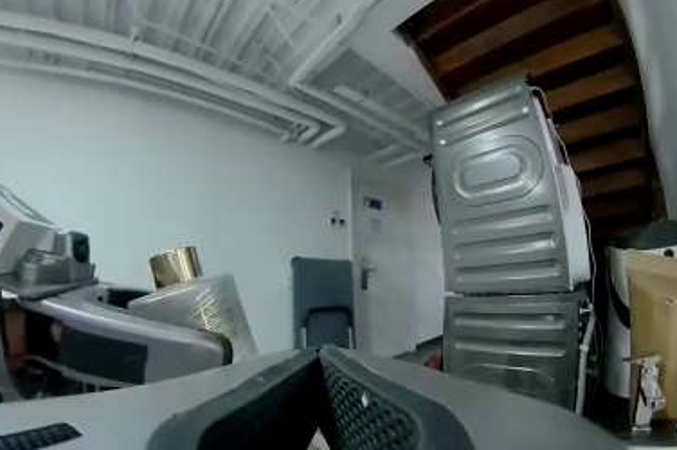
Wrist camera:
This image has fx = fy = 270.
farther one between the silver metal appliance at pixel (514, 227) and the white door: white door
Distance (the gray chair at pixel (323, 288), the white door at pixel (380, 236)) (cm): 115.9
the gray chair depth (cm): 218.9
